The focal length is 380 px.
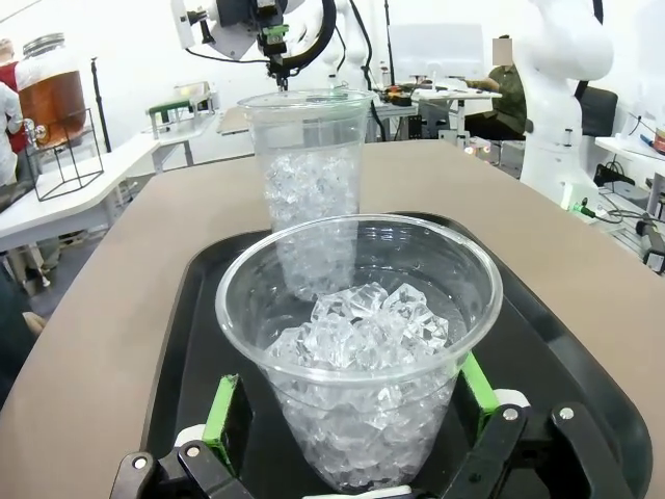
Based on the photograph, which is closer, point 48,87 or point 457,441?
point 457,441

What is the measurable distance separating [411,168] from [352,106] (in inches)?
14.37

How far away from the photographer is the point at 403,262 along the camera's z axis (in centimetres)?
15.4

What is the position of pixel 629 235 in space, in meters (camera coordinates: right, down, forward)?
(0.610, -0.042, 0.608)

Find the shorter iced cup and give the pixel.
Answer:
(358, 343)

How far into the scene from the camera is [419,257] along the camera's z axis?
15.0 cm

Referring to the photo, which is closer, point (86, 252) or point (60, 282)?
point (60, 282)

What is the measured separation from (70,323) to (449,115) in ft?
8.20

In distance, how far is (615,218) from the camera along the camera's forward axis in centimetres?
64.9

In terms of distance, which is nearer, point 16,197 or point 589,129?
point 16,197

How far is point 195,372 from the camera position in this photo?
231 mm

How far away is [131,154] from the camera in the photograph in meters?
0.92

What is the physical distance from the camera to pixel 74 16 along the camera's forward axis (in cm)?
247.6

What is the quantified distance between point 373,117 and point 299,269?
2.16m

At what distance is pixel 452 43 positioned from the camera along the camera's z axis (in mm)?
1887

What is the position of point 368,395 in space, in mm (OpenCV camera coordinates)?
(9, 38, 97)

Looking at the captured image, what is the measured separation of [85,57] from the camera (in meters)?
2.71

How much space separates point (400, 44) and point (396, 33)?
7.3 cm
